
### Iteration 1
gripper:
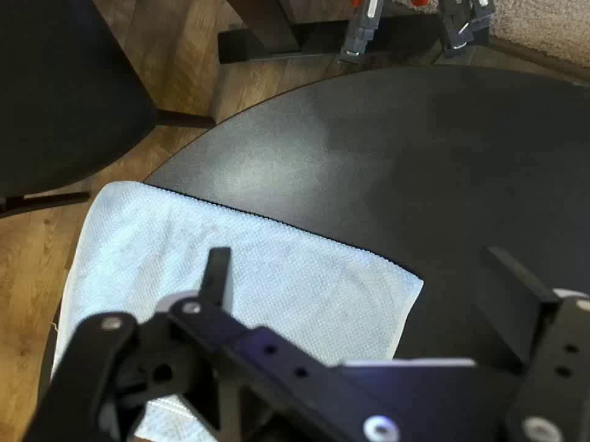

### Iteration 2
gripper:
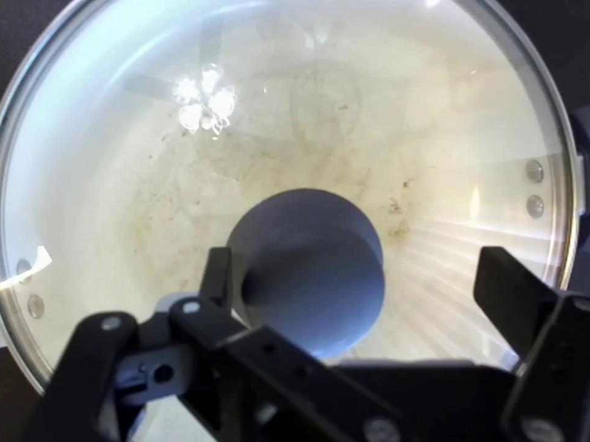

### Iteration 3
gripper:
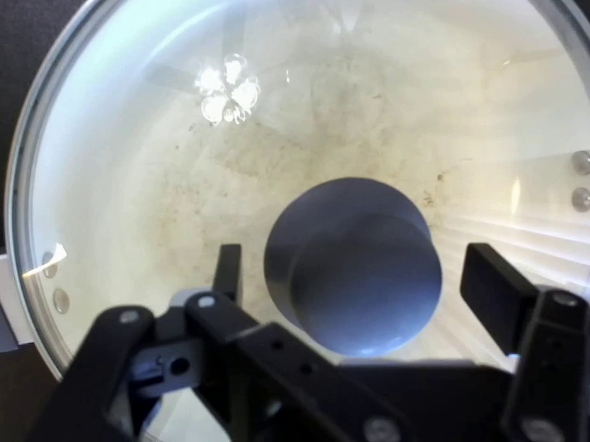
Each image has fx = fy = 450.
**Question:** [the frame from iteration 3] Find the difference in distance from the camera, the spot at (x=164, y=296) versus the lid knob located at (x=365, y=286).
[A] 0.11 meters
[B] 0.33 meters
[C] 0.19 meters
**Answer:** [A] 0.11 meters

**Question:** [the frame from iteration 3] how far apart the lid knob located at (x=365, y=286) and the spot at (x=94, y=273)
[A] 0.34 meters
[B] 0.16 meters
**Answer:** [B] 0.16 meters

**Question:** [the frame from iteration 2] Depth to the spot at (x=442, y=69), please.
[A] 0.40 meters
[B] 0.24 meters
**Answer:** [B] 0.24 meters

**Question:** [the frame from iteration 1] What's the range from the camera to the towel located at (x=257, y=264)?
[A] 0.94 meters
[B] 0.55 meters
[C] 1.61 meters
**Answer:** [B] 0.55 meters

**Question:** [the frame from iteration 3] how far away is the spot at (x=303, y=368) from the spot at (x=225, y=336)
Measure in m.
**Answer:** 0.02 meters

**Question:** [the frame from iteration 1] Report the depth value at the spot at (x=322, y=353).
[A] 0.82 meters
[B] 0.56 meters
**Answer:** [B] 0.56 meters

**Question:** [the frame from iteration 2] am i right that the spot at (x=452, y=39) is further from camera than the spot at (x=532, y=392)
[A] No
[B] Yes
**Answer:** [B] Yes

